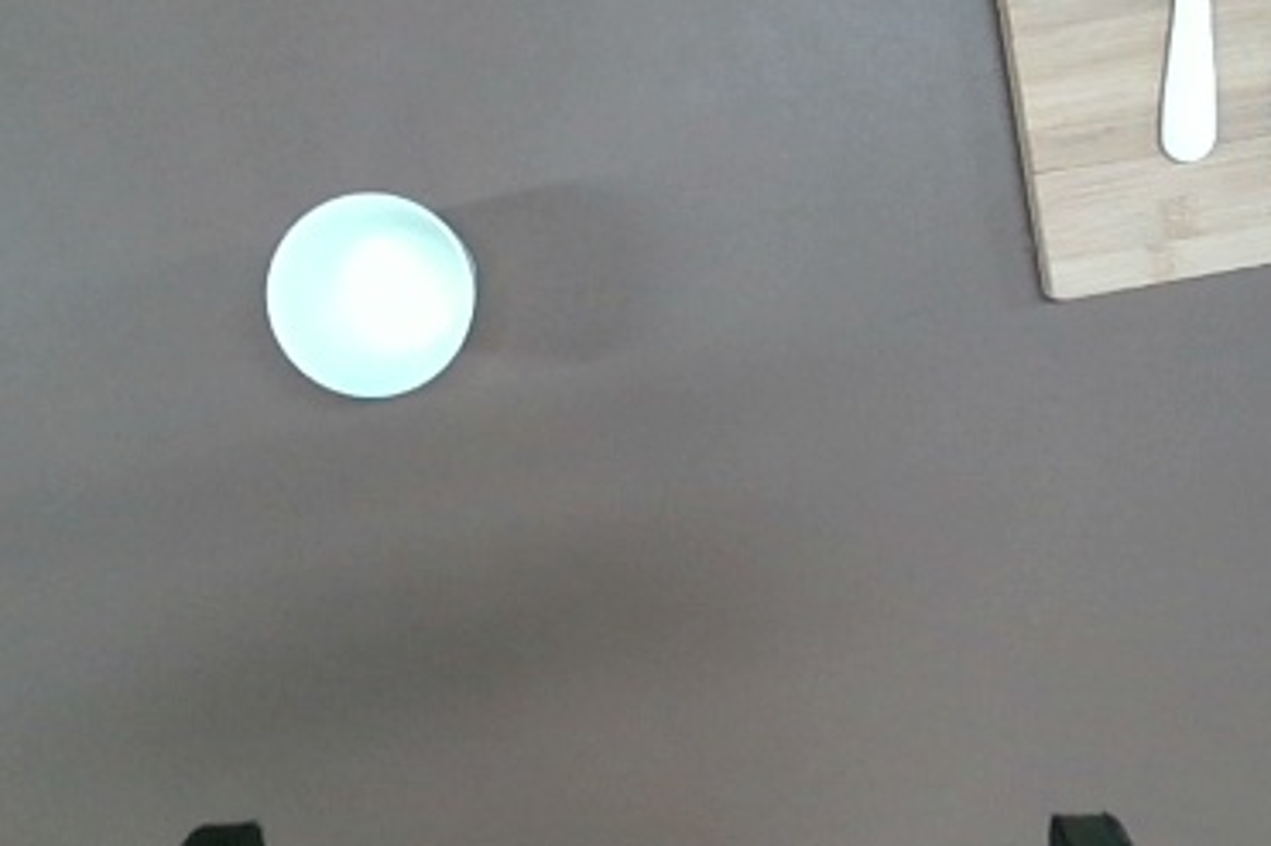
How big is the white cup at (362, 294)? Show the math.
Physical size ≈ 7.9 cm
Edges: (268, 294), (474, 294)
Size in pixels = 474 - 268 = 206 px
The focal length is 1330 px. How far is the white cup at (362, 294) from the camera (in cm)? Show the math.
Depth = focal length · physical size / size in pixels = 1330 · 7.9 / 206 = 51.0 cm
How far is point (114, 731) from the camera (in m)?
0.593
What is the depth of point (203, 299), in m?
0.571
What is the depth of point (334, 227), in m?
0.512
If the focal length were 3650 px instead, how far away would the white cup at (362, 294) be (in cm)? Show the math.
Depth = focal length · physical size / size in pixels = 3650 · 7.9 / 206 = 140.0 cm
